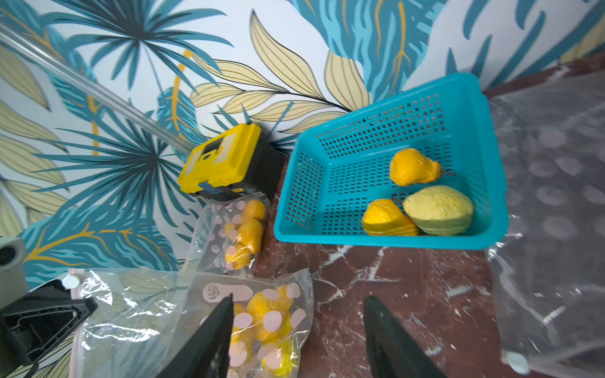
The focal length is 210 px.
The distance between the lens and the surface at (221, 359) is 8.2 cm.
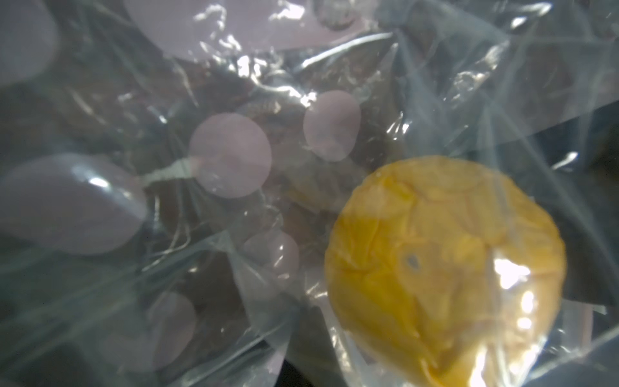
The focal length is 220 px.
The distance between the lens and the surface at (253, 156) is 7.5 cm.
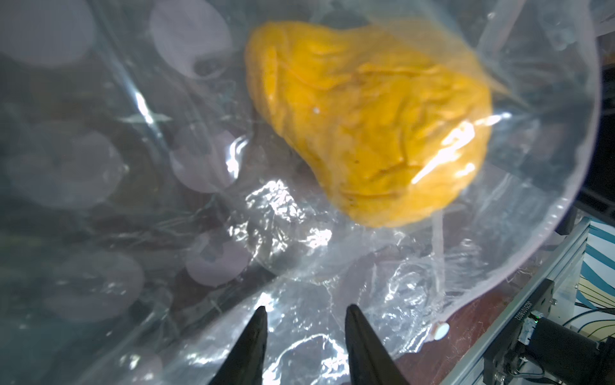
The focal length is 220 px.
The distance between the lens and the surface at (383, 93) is 6.2 cm.
